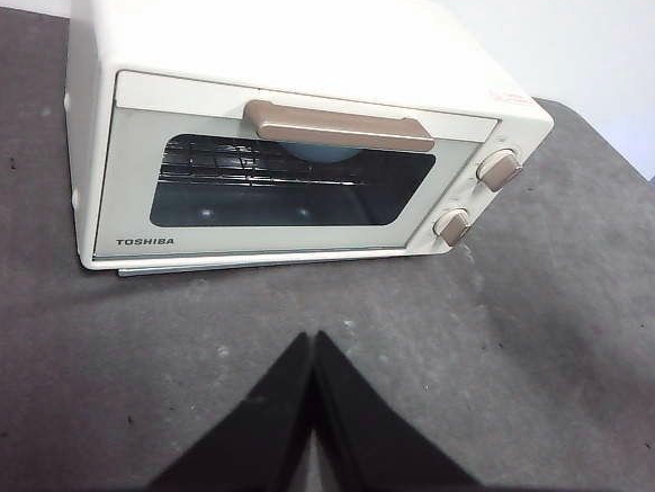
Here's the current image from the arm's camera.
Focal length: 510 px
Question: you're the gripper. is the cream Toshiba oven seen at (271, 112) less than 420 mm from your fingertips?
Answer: Yes.

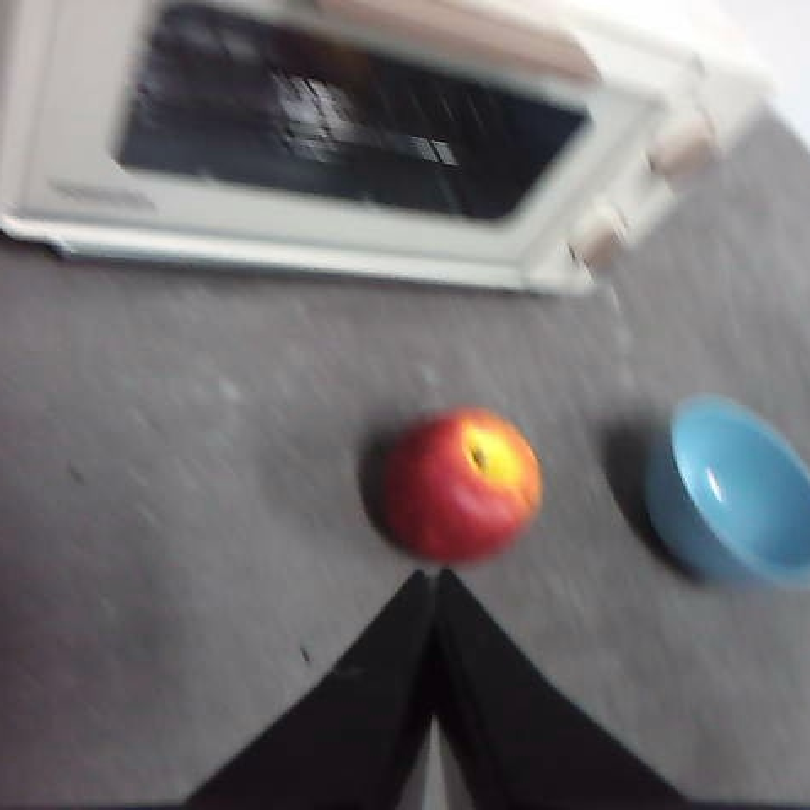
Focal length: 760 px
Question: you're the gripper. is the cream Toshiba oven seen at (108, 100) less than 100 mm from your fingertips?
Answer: No.

